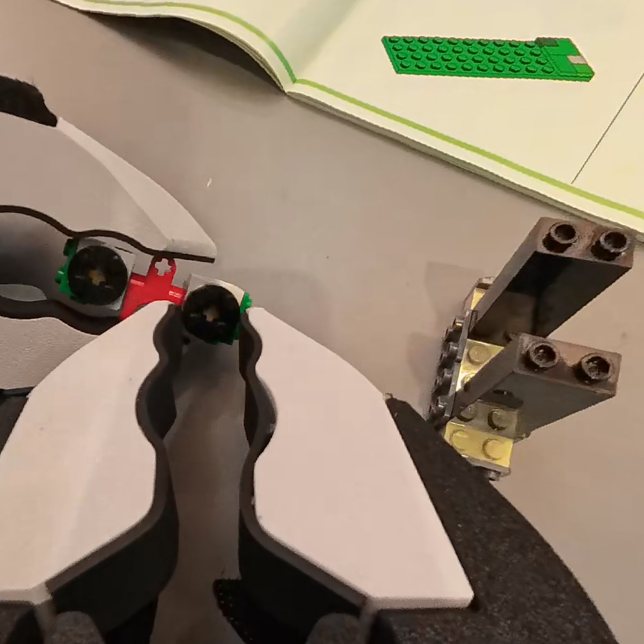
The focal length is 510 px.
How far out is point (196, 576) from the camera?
0.139 metres

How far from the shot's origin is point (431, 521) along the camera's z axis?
0.076 meters

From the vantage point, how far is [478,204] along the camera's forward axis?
18.5 cm

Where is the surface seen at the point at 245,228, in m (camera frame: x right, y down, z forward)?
(-0.029, -0.032, 0.182)

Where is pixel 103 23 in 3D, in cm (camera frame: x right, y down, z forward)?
(-10.0, -13.3, 22.1)

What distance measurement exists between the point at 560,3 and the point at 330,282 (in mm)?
132

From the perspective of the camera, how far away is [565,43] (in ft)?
0.674

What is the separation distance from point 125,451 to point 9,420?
0.022m

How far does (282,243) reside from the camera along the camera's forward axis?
0.589ft

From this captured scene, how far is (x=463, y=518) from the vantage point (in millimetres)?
78

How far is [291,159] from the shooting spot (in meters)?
0.192

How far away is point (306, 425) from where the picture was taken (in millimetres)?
89

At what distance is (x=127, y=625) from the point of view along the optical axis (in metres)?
0.133

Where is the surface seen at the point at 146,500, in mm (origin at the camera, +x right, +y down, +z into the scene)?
(-26, 26, 69)
